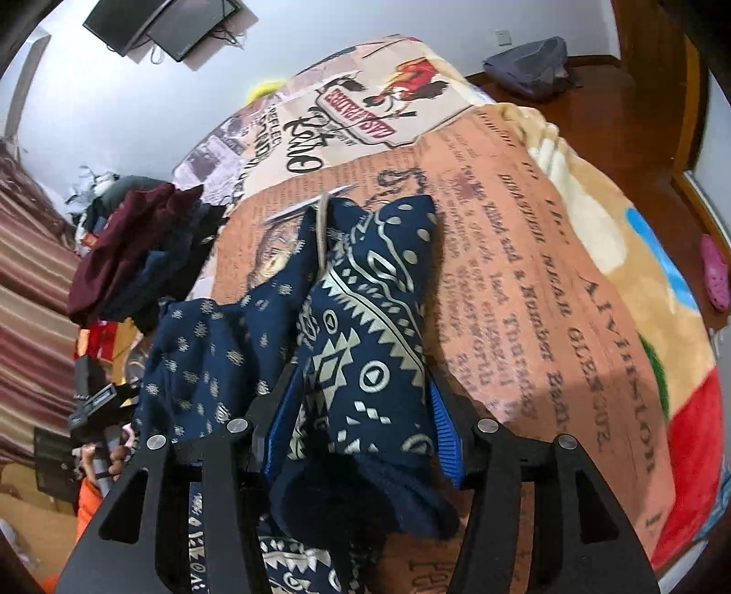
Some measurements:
[request] Which is nearer to us in this shot, the surface at (303, 237) or the surface at (309, 437)?
[reply] The surface at (309, 437).
[request] Which is nearer to us in this shot, the surface at (394, 236) or the surface at (507, 385)?
[reply] The surface at (507, 385).
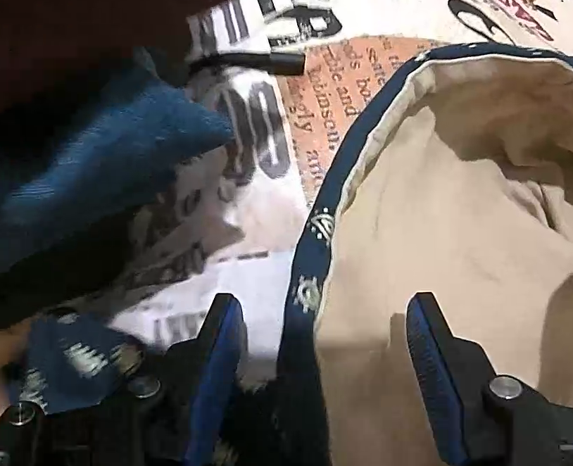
[request] Which is nearer to us in this shot, the surface at (226, 227) or the surface at (142, 65)?
[reply] The surface at (142, 65).
[request] Which is nearer to us in this shot, the surface at (555, 270) or the surface at (512, 431)?
[reply] The surface at (512, 431).
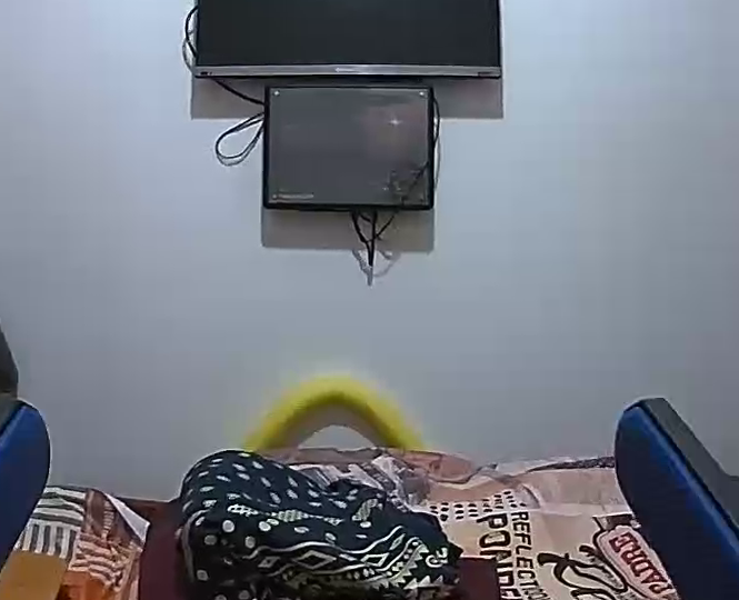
[request] Which is nearer to us in this shot, the surface at (246, 282) or the surface at (383, 533)?
[reply] The surface at (383, 533).
